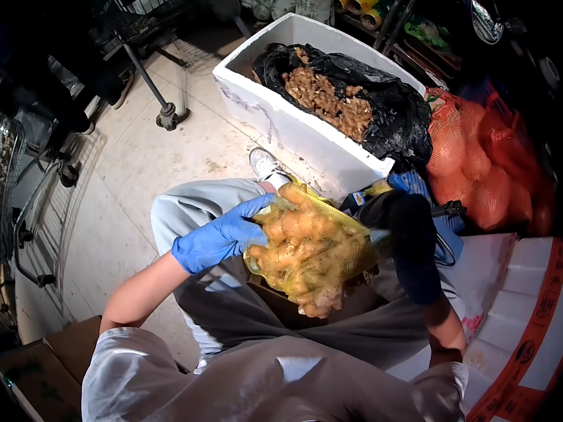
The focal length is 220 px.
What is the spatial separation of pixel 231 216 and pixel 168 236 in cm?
23.1

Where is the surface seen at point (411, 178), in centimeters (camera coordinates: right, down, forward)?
(45.4, -11.5, 65.3)

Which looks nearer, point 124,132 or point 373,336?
point 373,336

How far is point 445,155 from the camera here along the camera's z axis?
44.6 cm

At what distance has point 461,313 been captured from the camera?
324 millimetres

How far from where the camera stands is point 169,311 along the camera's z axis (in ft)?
2.316

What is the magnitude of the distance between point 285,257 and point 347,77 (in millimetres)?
723

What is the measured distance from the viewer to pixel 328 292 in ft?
0.717

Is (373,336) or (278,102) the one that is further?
(278,102)

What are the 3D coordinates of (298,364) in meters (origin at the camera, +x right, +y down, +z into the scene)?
(0.025, 0.201, 0.231)

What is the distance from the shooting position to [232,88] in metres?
0.568

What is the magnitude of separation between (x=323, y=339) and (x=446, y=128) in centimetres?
62.4

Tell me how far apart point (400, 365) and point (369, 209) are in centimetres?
40.4

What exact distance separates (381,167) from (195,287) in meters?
0.522

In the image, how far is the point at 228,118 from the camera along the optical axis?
82.4 centimetres

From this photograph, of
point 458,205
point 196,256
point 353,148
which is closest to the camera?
point 196,256

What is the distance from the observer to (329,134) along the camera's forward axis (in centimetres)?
51.8

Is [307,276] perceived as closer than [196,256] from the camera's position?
Yes

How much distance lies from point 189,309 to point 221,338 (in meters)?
0.093

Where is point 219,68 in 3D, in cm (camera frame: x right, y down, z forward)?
(-18.6, -44.1, 54.0)

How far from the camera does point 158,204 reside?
424mm

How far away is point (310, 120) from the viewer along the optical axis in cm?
52.3

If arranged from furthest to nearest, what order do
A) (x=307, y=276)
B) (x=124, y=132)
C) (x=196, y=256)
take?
(x=124, y=132)
(x=196, y=256)
(x=307, y=276)
